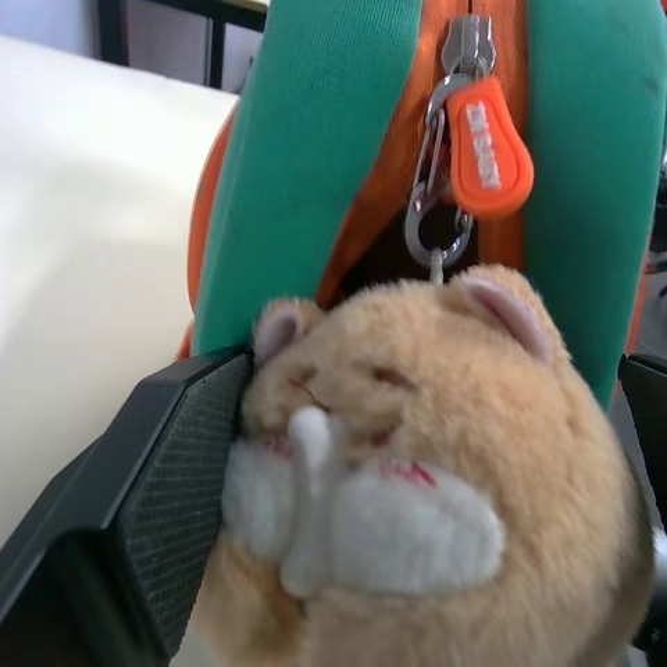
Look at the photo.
Query: is the orange tag down or up from the tan plush toy in the frame
A: down
B: up
Result: B
Query: Hey, can you tell me if the orange tag is wider than 3 cm?
A: No
B: Yes
Result: A
Query: If the camera stays put, does the tan plush toy need to go right or left to end up horizontally centred?
A: right
B: left
Result: B
